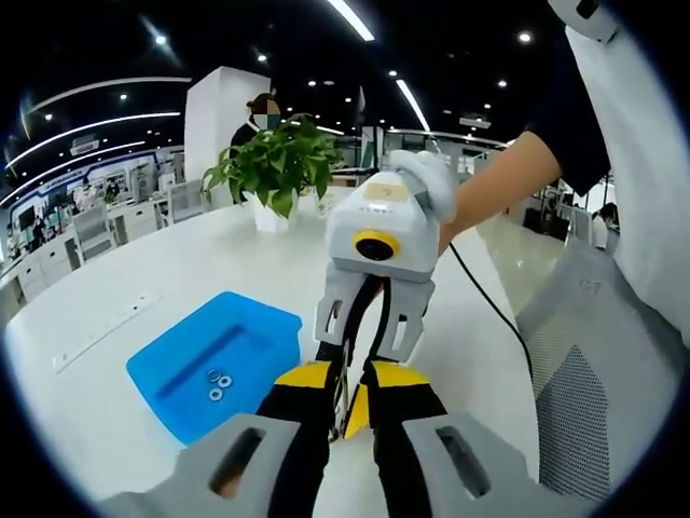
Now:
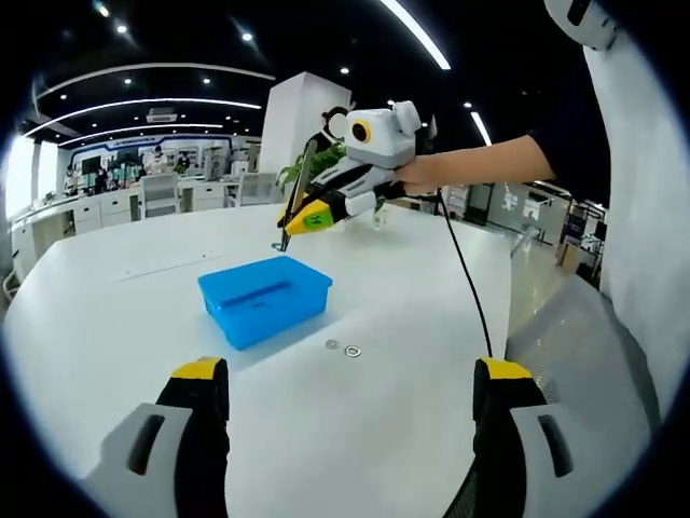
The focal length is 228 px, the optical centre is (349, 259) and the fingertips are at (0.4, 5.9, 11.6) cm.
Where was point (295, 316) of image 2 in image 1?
[264, 380]
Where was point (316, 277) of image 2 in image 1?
[278, 317]
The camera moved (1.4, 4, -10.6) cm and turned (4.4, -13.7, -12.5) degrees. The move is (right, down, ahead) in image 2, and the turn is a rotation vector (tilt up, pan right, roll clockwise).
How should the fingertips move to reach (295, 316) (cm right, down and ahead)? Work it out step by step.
Same point in image 1: (264, 380)
Lens distortion: too large to triangulate
Depth ≈ 29.3 cm
Right of the camera ≈ -7.2 cm
Down from the camera ≈ 7.7 cm
From the fingertips = (right, down, depth) - fingertips = (-7.2, 7.7, 29.3) - (0.4, 5.9, 11.6) = (-7.6, 1.8, 17.7) cm
Between the fingers? no
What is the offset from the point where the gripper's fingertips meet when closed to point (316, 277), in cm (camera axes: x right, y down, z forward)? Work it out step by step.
Same point in image 1: (278, 317)
Lens distortion: small
Without the rotation = (278, 317) rotated by (-4.4, 13.7, 12.5) degrees = (321, 322)
Disparity in y = 322 - 277 = 45 px
Pixels from centre = 322 - 259 = 63 px
Depth = (focal length * move down - pixels from centre * move ahead) / disparity = (228 * 4 - 63 * (-10.6)) / 45 = (912 - (-667.8)) / 45 = 1579.8 / 45 = 35.1 cm
Right of the camera = (x - centre x) * depth / focal length = (316 - 349) * 35.1 / 228 = -5.1 cm
Down from the camera = (y - centre y) * depth / focal length = (277 - 259) * 35.1 / 228 = 2.8 cm
From the fingertips = (right, down, depth) - fingertips = (-5.1, 2.8, 35.1) - (0.4, 5.9, 11.6) = (-5.5, -3.1, 23.5) cm
Between the fingers? no
